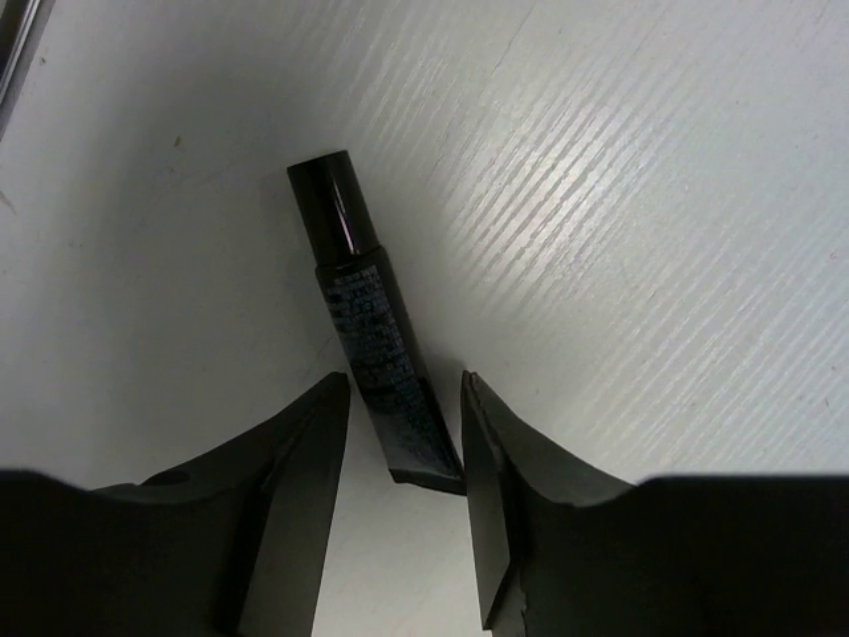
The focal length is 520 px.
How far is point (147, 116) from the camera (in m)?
0.122
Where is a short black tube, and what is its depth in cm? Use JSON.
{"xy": [358, 292], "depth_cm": 12.3}
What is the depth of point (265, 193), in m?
0.129
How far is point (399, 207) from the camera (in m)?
0.133
